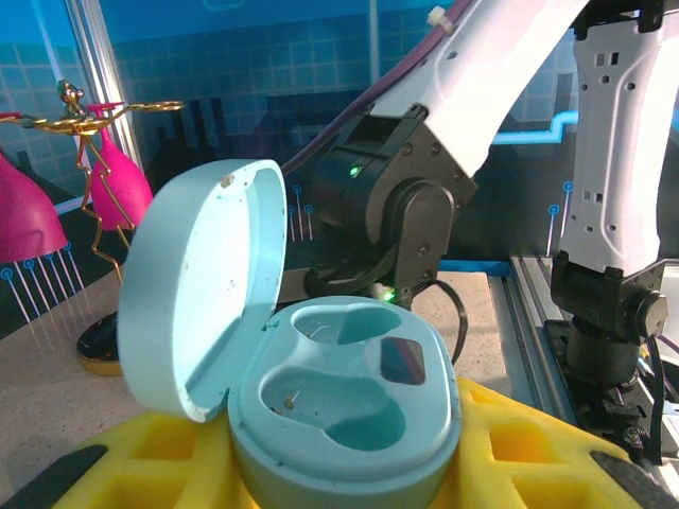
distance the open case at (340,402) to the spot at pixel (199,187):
4 cm
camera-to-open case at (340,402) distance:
7 cm
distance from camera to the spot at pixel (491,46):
22 cm
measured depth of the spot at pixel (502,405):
7 cm
